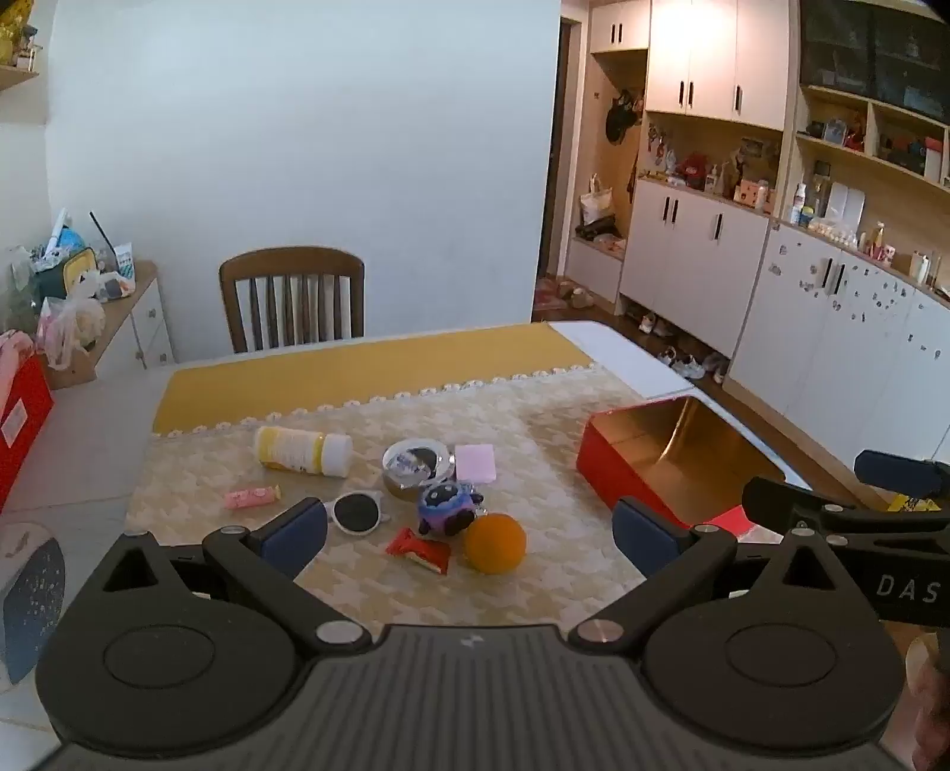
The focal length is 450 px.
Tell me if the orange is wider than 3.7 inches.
no
